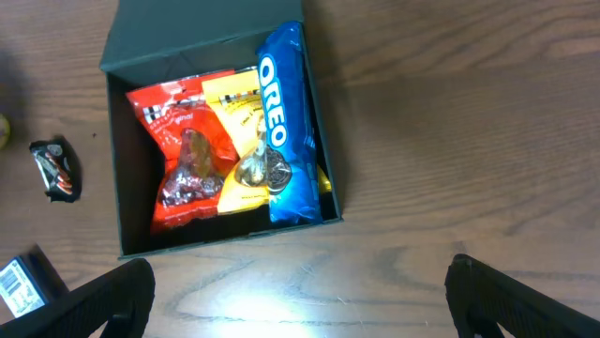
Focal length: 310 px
Give me the side offset to the small dark sweet seen at <52, 153>, measured from the fingertips.
Left: 28.7 cm

Give me the side offset to the blue Oreo pack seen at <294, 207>, measured from the fingertips.
Left: 0.3 cm

What forward advance puts the fingertips level with the blue Oreo pack?
13.7 cm

How much more must the gripper move forward for its fingers to be level with the small dark sweet seen at <52, 153>?
25.3 cm

